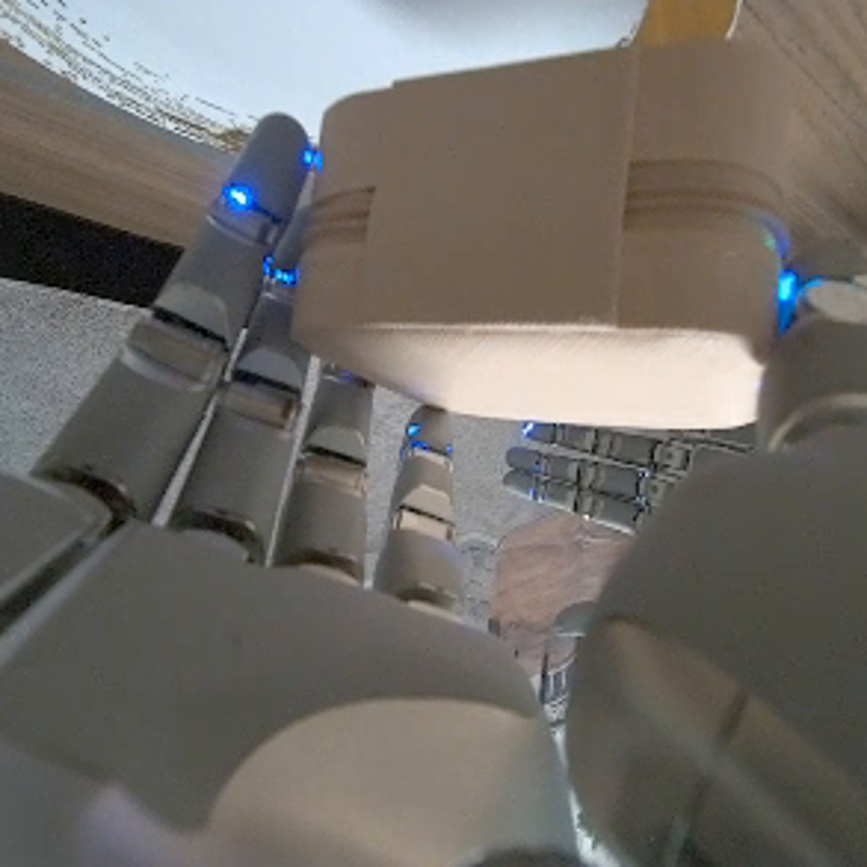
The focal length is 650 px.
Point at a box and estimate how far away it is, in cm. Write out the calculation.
Position in the image: (531, 235)
Opposite edges: (310, 207), (765, 241)
Size in pixels = sqrt((765 - 310)^2 + (241 - 207)^2) = 456 px
True size ≈ 8.0 cm
Distance = focal length * true size / size in pixels = 650 * 8.0 / 456 = 11.4 cm
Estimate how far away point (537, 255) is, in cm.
10.7
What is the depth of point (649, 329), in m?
0.10
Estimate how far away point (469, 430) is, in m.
0.80
